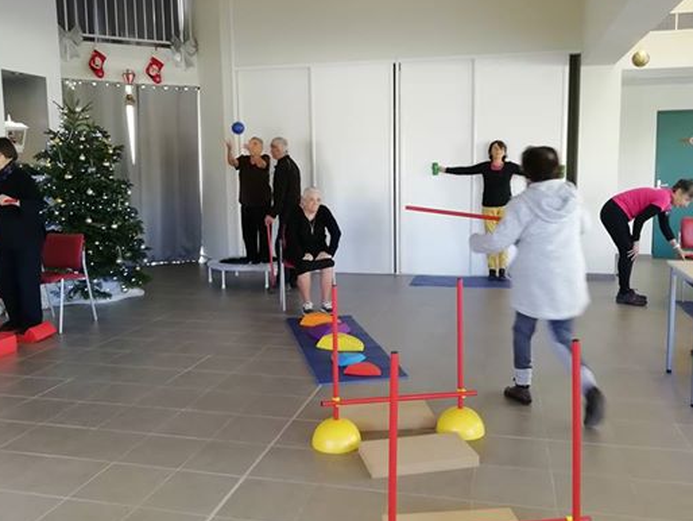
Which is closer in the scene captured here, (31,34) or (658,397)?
(658,397)

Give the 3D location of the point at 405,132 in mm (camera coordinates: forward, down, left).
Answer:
(8007, -1489, -685)

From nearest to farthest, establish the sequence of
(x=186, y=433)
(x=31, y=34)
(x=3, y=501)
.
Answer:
(x=3, y=501) → (x=186, y=433) → (x=31, y=34)

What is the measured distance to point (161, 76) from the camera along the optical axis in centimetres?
861

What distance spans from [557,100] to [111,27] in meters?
5.71

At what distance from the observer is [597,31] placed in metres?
6.11

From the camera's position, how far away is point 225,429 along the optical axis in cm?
355

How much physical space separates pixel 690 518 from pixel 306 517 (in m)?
1.45

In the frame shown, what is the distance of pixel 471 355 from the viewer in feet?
15.7

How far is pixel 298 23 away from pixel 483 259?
11.7ft

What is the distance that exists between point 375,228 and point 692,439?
5.29 m

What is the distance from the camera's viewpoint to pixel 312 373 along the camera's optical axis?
4.43 metres

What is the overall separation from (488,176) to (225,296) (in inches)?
121

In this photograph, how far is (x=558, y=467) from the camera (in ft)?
10.0

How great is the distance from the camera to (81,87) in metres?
8.31

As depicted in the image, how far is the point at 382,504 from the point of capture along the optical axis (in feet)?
9.07

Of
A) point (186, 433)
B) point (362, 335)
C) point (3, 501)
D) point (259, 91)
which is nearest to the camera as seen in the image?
point (3, 501)

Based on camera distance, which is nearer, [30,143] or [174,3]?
[30,143]

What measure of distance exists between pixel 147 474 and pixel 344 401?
3.13 feet

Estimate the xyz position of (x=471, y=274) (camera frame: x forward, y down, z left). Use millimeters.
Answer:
(8112, 166, -1470)

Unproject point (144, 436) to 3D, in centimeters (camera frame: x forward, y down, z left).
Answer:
(349, 89, 101)

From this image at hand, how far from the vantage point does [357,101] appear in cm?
812

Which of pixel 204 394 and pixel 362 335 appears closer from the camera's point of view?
pixel 204 394
